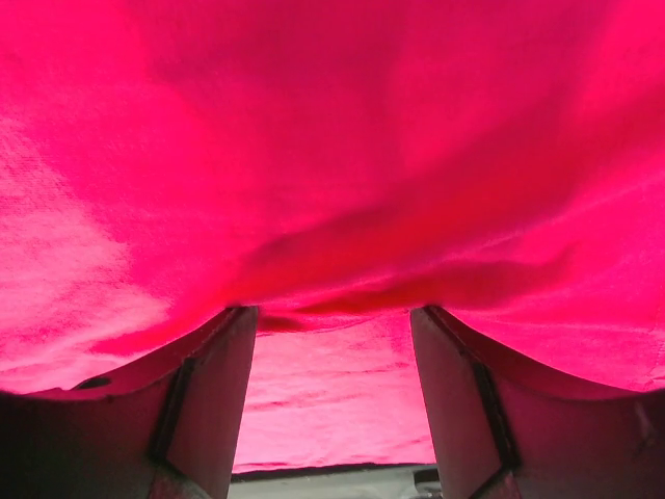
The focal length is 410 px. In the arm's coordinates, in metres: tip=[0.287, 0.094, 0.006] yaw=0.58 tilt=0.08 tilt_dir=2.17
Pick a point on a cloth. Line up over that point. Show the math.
Cloth: at (334, 165)
Where the gripper would land: (331, 306)
Offset right in the picture ~ 0.001 m
Offset up in the picture ~ 0.064 m
Picture right, in the arm's axes = (cos(yaw), sin(yaw)) = (cos(0.58), sin(0.58)) = (0.836, 0.548)
Picture up, in the arm's axes = (-sin(yaw), cos(yaw)) = (-0.548, 0.836)
Move = offset right * picture right + offset up * picture up = 0.001 * (0.836, 0.548) + 0.064 * (-0.548, 0.836) = (-0.034, 0.054) m
New position = tip + move = (0.287, 0.094) + (-0.034, 0.054) = (0.253, 0.148) m
Distance to move = sqrt((-0.034)**2 + 0.054**2) = 0.064 m
Lined up before the move (within 0.02 m)? 0.064 >= 0.02, so no
